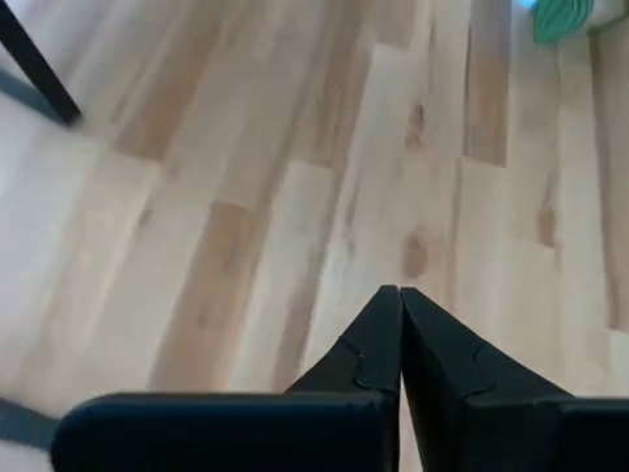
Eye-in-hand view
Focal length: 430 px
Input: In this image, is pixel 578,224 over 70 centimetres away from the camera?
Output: No
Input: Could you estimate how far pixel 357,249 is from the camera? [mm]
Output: 311 millimetres
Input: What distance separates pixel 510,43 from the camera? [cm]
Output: 41.3 centimetres
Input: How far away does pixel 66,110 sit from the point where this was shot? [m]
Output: 0.319 metres
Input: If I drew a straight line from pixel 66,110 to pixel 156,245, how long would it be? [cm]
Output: 11.9 centimetres
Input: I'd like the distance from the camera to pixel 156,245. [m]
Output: 0.300 metres
